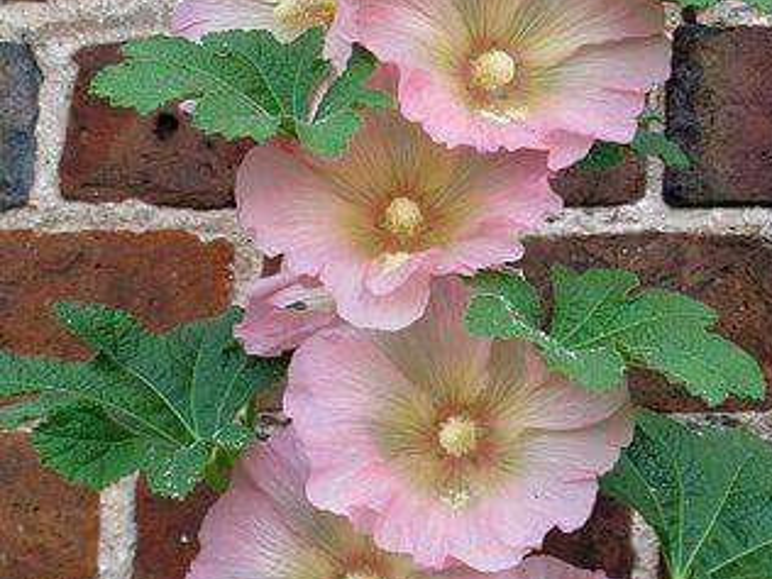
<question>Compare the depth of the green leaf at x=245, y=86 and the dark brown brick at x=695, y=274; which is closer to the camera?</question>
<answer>green leaf</answer>
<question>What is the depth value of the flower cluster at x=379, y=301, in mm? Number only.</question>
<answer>1101</answer>
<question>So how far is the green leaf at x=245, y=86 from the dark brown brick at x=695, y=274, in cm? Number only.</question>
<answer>30.1</answer>
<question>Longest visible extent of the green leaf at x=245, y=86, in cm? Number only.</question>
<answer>9.7</answer>
